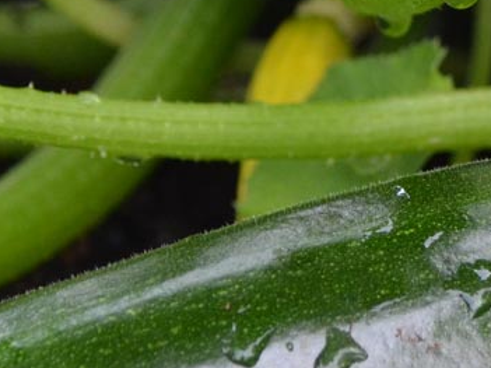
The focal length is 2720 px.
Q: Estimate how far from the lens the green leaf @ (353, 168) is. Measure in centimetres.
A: 57.7 centimetres
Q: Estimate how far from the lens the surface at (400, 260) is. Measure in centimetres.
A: 51.2 centimetres
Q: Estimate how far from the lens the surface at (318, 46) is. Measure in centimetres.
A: 63.6 centimetres
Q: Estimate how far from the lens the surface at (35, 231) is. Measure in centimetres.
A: 58.8 centimetres
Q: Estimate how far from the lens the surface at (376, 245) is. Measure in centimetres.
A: 51.5 centimetres
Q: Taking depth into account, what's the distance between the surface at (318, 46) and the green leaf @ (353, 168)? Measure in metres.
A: 0.066 metres
